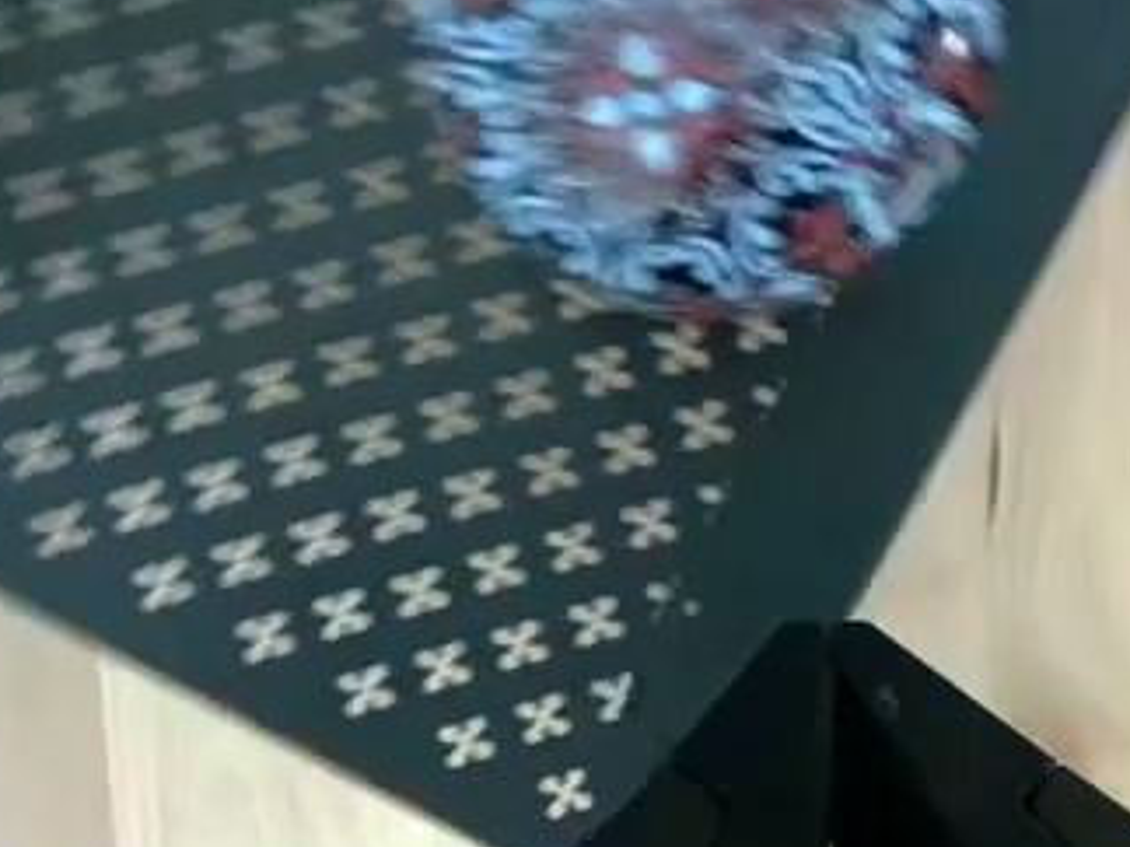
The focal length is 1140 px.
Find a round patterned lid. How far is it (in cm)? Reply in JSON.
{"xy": [708, 8], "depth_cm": 11.7}
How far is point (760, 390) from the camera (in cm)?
16.1
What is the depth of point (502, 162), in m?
0.119
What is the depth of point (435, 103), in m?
0.157
